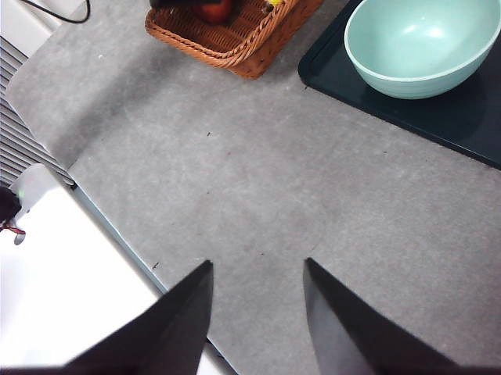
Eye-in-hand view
<question>how to center the jaws on the teal bowl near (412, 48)? left or right, up or down, how much
[a] 15.2 centimetres right, 7.2 centimetres up [b] 15.2 centimetres right, 7.2 centimetres down [c] 15.2 centimetres left, 7.2 centimetres up [d] 15.2 centimetres left, 7.2 centimetres down</question>
<answer>a</answer>
<question>how to center the jaws on the dark tray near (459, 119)? left or right, up or down, how much
[a] 17.2 centimetres right, 1.6 centimetres up [b] 17.2 centimetres left, 1.6 centimetres up</question>
<answer>a</answer>
<question>How far does the arm still need to advance before the fingertips are even with the dark tray?
[a] 34.8 centimetres [b] 11.3 centimetres [c] 19.8 centimetres</question>
<answer>c</answer>
<question>Range to the teal bowl?
[a] 34.6 centimetres [b] 20.9 centimetres</question>
<answer>a</answer>
